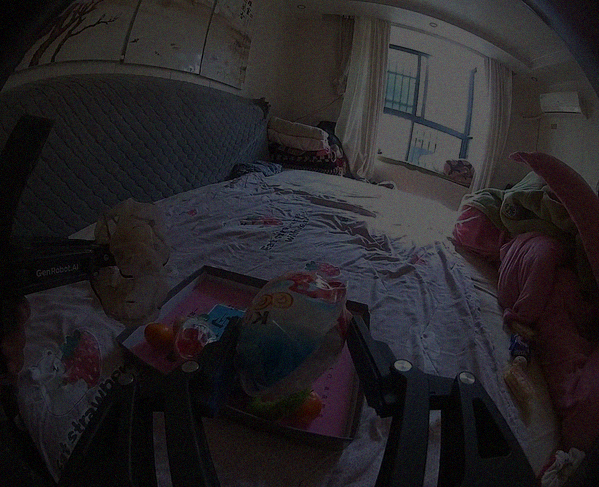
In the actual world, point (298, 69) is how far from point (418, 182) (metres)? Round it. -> approx. 2.1 m
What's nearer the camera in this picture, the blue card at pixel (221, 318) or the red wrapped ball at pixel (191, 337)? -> the red wrapped ball
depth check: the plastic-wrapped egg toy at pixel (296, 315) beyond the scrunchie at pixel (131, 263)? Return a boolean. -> false
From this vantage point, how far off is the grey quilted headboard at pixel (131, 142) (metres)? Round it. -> approx. 0.6 m
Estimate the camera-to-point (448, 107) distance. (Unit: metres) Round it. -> approx. 2.3 m
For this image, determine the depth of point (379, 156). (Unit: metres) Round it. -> approx. 2.5 m
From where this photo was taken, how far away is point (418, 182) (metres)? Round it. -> approx. 2.4 m
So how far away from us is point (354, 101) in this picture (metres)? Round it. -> approx. 2.1 m
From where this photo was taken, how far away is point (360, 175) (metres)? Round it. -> approx. 2.4 m
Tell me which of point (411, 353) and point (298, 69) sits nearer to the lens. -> point (411, 353)
